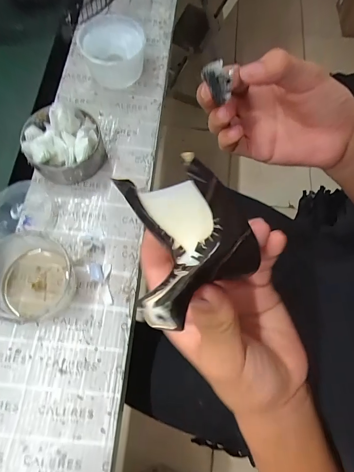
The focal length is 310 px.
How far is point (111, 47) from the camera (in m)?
0.53
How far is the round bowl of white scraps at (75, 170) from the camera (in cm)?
48.6
